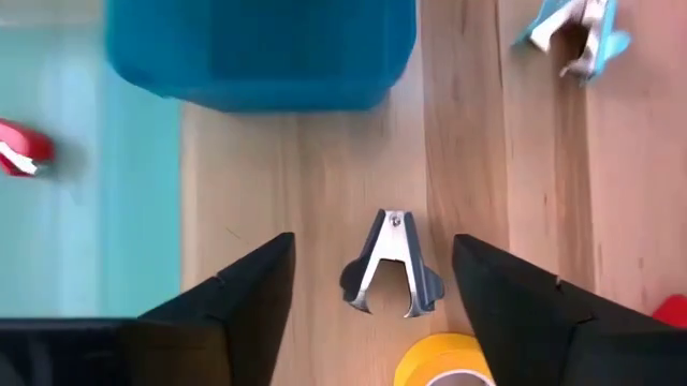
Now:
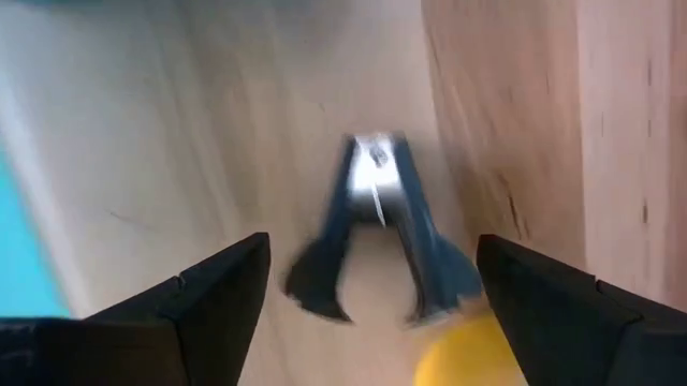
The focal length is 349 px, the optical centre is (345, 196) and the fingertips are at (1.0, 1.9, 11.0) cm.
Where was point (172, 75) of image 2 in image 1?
[286, 164]
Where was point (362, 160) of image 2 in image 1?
[386, 222]
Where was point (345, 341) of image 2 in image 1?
[365, 323]
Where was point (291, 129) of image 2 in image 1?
[345, 200]
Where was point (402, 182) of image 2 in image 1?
[405, 233]
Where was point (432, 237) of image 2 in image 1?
[421, 267]
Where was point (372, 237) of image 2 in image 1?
[385, 264]
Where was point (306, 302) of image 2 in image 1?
[346, 296]
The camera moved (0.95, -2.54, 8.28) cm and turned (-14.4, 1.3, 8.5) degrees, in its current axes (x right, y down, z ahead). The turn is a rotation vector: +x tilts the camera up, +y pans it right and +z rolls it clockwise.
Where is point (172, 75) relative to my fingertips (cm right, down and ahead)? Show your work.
In image 1: (286, 164)
Lens distortion: small
Corrected for the turn = (286, 164) rotated by (14.4, -1.3, -8.5) degrees = (263, 82)
Parallax in x = 263 − 172 = 91 px
Pixels from centre = 263 − 345 = -82 px
Depth = (focal length × move right − pixels from centre × move ahead) ÷ parallax = (349 × 0.95 − (-82) × 8.28) ÷ 91 = (331.55 − (-678.96)) ÷ 91 = 1010.51 ÷ 91 = 11.1 cm
Right of the camera = (x − centre x) × depth ÷ focal length = (172 − 345) × 11.1 ÷ 349 = -5.5 cm
Down from the camera = (y − centre y) × depth ÷ focal length = (75 − 196) × 11.1 ÷ 349 = -3.8 cm
Offset = (right, down, depth) − fingertips = (-5.5, -3.8, 11.1) − (1.0, 1.9, 11.0) = (-6.5, -5.7, 0.1) cm
If I closed now, would that point be between the fingertips? no
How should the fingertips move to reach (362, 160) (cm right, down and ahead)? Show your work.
In image 1: (386, 222)
Lens distortion: small
Corrected for the turn = (386, 222) rotated by (14.4, -1.3, -8.5) degrees = (375, 128)
Parallax in y = 128 − 160 = -32 px
Pixels from centre = 128 − 196 = -68 px
Depth = (focal length × move down − pixels from centre × move ahead) ÷ parallax = (349 × (-2.54) − (-68) × 8.28) ÷ (-32) = (-886.46 − (-563.04)) ÷ (-32) = -323.42 ÷ (-32) = 10.1 cm
Right of the camera = (x − centre x) × depth ÷ focal length = (362 − 345) × 10.1 ÷ 349 = 0.5 cm
Down from the camera = (y − centre y) × depth ÷ focal length = (160 − 196) × 10.1 ÷ 349 = -1.0 cm
Offset = (right, down, depth) − fingertips = (0.5, -1.0, 10.1) − (1.0, 1.9, 11.0) = (-0.5, -2.9, -0.9) cm
If I closed now, would that point be between the fingertips? no
